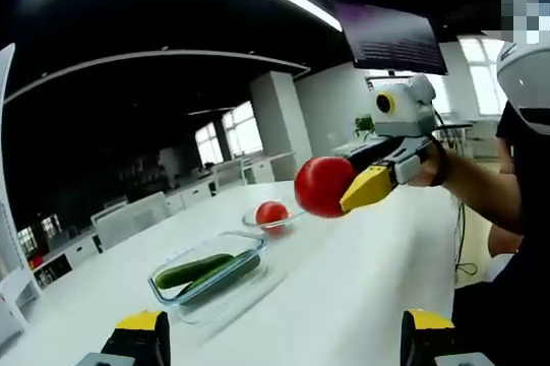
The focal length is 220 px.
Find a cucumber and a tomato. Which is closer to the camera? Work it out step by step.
Cucumber: at (183, 273), depth ≈ 30.2 cm
Tomato: at (323, 179), depth ≈ 19.1 cm
Depths: 19.1 < 30.2
Answer: tomato
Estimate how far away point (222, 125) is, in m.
4.832
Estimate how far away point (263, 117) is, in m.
4.414
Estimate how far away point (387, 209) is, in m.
0.456
